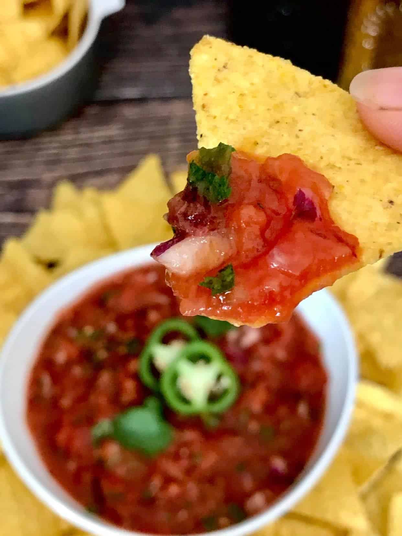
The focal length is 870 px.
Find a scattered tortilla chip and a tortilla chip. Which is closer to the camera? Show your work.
Scattered tortilla chip: pixel (139, 206), depth: about 33.7 cm
Tortilla chip: pixel (335, 498), depth: about 28.2 cm
Depths: 28.2 < 33.7
Answer: tortilla chip
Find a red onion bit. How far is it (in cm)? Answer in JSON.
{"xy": [166, 245], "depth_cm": 20.2}
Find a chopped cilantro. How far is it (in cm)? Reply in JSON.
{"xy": [211, 173], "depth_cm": 19.9}
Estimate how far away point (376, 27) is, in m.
0.283
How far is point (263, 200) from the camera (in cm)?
20.5
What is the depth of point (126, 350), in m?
0.306
